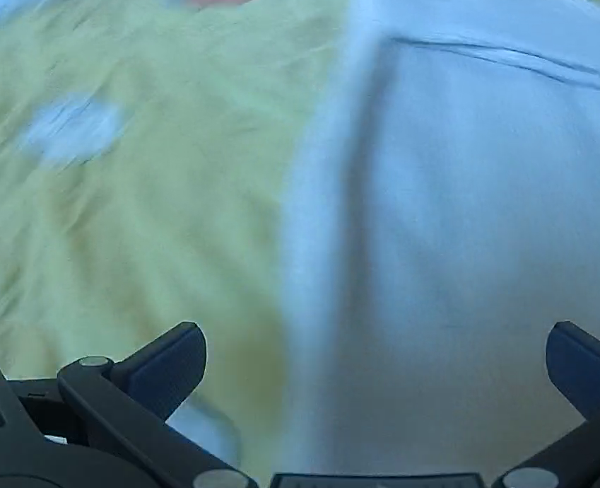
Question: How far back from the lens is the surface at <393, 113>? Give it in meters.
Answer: about 0.296m

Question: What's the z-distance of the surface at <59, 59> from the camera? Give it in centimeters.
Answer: about 32.9cm

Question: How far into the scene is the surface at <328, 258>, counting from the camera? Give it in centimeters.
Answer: about 20.4cm

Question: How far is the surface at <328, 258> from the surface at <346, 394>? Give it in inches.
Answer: about 2.2in

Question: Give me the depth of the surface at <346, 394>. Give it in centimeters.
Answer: about 17.3cm

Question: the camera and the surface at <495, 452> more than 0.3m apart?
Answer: no

